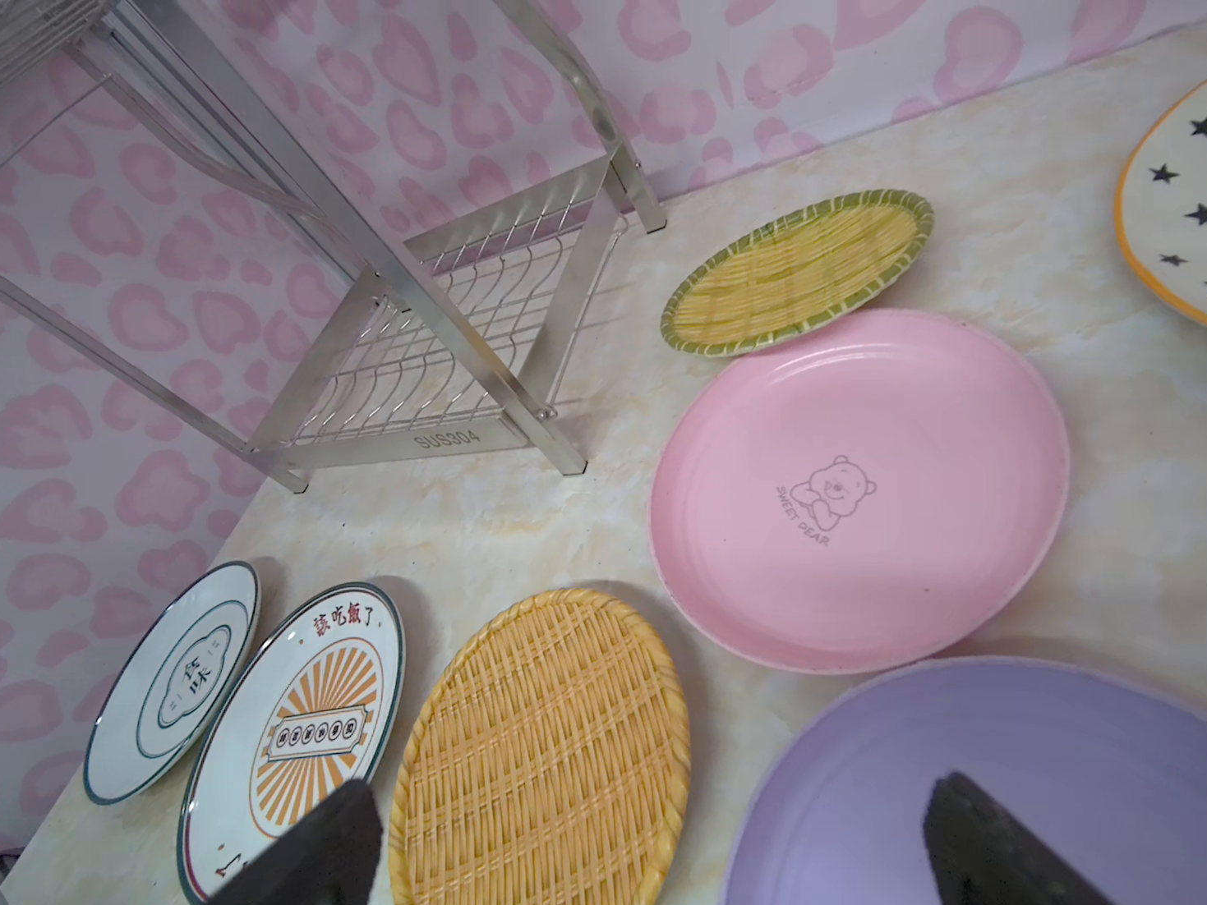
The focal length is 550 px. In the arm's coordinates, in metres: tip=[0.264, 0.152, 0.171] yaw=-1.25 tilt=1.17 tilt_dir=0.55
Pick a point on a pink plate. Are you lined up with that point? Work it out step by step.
Pink plate: at (864, 470)
Spot straight below the gripper: (853, 887)
Gap right in the picture ≈ 0.043 m
Gap up in the picture ≈ 0.172 m
Picture right, in the arm's axes = (cos(yaw), sin(yaw)) = (cos(-1.25), sin(-1.25)) = (0.315, -0.949)
Picture up, in the arm's axes = (-sin(yaw), cos(yaw)) = (0.949, 0.315)
Move = gap right × picture right + gap up × picture up = 0.043 × (0.315, -0.949) + 0.172 × (0.949, 0.315) = (0.177, 0.013) m
Target = tip + move = (0.264, 0.152) + (0.177, 0.013) = (0.441, 0.165) m
Length of the move = √(0.177² + 0.013²) = 0.177 m
Lined up (within 0.02 m)? 0.177 ≥ 0.02, so no
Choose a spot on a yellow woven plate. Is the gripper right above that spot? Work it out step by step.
Yellow woven plate: at (541, 778)
Spot straight below the gripper: (853, 887)
Gap right in the picture ≈ -0.147 m
Gap up in the picture ≈ 0.047 m
Picture right, in the arm's axes = (cos(yaw), sin(yaw)) = (cos(-1.25), sin(-1.25)) = (0.315, -0.949)
Picture up, in the arm's axes = (-sin(yaw), cos(yaw)) = (0.949, 0.315)
Move = gap right × picture right + gap up × picture up = -0.147 × (0.315, -0.949) + 0.047 × (0.949, 0.315) = (-0.002, 0.154) m
Target = tip + move = (0.264, 0.152) + (-0.002, 0.154) = (0.262, 0.306) m
Length of the move = √((-0.002)² + 0.154²) = 0.154 m
Lined up (within 0.02 m)? 0.154 ≥ 0.02, so no
